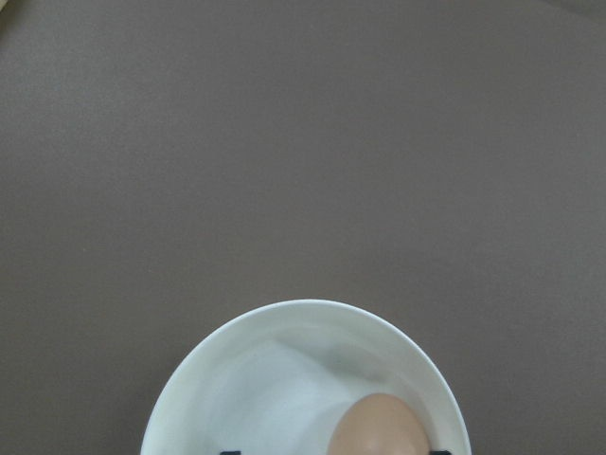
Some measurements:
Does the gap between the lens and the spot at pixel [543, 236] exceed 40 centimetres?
Nope
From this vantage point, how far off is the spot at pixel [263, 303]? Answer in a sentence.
Along the camera's viewing axis, the spot at pixel [263, 303] is 21.5 centimetres out.
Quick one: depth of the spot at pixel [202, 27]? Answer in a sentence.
Judging by eye, the spot at pixel [202, 27] is 25.5 centimetres from the camera.
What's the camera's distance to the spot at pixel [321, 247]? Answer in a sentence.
From the lens, the spot at pixel [321, 247] is about 22.5 centimetres away.
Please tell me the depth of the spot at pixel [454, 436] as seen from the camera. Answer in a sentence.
The scene depth at the spot at pixel [454, 436] is 16.4 centimetres.
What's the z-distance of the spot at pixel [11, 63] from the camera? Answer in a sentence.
The scene depth at the spot at pixel [11, 63] is 23.8 centimetres.
